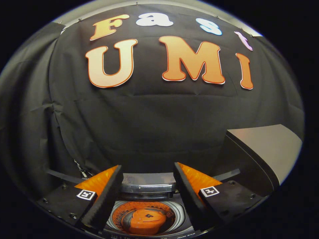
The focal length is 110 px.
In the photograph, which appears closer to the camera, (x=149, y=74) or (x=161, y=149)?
(x=149, y=74)

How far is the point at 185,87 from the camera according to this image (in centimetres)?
43.3

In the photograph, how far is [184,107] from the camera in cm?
46.1

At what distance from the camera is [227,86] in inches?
17.29

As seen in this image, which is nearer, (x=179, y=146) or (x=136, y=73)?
(x=136, y=73)

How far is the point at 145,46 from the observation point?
35.9cm

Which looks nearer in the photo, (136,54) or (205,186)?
(205,186)

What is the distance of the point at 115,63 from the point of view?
0.378 m

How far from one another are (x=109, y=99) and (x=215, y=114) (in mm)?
510

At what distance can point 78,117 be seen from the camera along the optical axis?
445mm

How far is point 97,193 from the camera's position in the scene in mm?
62

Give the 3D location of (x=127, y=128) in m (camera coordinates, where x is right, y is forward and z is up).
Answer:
(-0.144, 0.473, -0.048)

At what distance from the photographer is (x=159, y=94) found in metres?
0.437

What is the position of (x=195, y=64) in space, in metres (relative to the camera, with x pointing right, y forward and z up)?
(0.167, 0.398, 0.279)

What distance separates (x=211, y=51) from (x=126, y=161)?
0.812 m

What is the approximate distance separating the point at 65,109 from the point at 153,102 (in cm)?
48.3

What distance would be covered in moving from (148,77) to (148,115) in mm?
189
